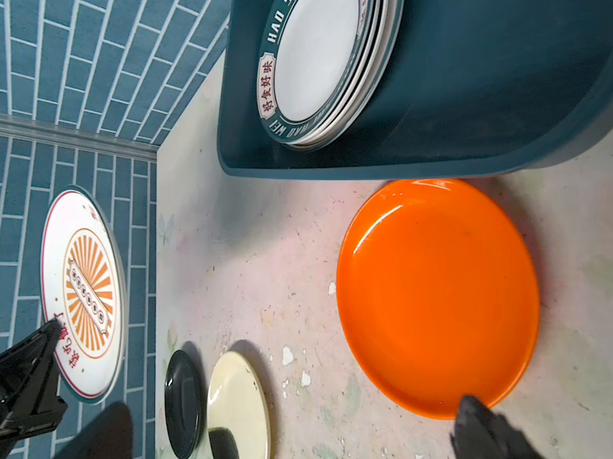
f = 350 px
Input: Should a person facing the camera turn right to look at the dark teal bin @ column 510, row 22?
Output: No
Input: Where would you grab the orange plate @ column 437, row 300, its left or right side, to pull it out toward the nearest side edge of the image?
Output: Right
